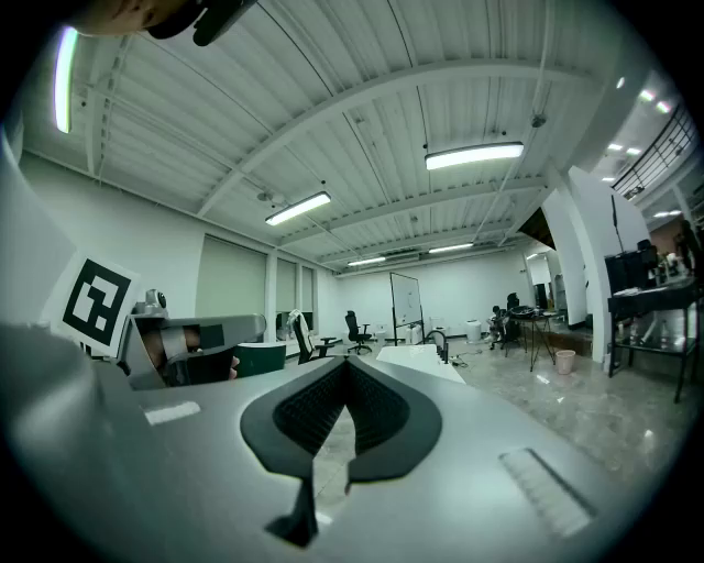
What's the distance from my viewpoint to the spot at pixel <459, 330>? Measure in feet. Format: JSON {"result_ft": 14.5}
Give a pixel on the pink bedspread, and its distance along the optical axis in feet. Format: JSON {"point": null, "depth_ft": null}
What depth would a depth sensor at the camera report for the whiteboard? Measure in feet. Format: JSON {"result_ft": 9.2}
